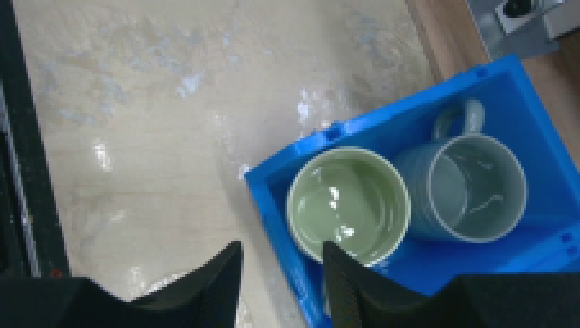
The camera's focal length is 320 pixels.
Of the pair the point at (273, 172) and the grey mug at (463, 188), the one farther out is the grey mug at (463, 188).
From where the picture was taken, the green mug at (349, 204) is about 30.3cm away.
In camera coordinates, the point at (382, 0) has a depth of 38.0cm.
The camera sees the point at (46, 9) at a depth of 32.4cm.
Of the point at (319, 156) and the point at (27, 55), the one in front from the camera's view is the point at (319, 156).
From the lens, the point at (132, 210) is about 30.5cm away.
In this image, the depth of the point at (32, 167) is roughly 30.1cm.
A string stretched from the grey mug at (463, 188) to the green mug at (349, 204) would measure 11.1cm.
